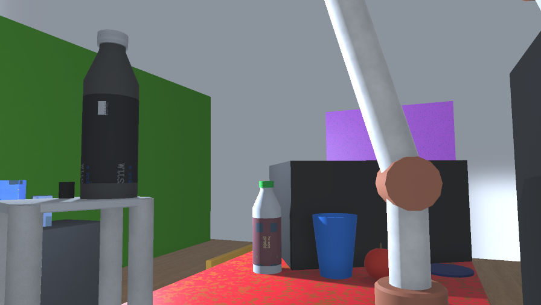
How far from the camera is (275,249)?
27.51 inches

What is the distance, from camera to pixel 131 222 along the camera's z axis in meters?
0.349

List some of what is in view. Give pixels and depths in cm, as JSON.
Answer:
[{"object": "coaster", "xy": [451, 270], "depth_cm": 68.7}, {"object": "bottle", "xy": [267, 231], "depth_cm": 69.6}, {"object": "cap", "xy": [66, 190], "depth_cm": 36.1}, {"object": "cup", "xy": [335, 243], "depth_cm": 64.9}]

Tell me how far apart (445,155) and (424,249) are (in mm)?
1066

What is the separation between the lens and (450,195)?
0.781 metres

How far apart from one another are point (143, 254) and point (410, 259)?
1.115ft

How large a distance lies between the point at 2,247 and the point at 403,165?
1.483ft

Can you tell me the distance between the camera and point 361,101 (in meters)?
0.517

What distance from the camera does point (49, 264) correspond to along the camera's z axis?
4.333 feet

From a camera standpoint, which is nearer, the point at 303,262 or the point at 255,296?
the point at 255,296

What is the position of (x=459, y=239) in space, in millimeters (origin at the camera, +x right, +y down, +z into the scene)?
(411, 190, 776)

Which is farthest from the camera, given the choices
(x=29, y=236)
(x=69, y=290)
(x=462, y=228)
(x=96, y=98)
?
(x=69, y=290)

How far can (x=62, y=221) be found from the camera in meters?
1.568

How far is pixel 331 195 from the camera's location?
0.741m

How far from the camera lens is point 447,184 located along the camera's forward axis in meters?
0.782

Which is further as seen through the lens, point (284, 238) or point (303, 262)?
point (284, 238)

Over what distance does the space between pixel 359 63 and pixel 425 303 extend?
1.083 feet

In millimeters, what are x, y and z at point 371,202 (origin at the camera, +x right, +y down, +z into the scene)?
(212, 105, 753)
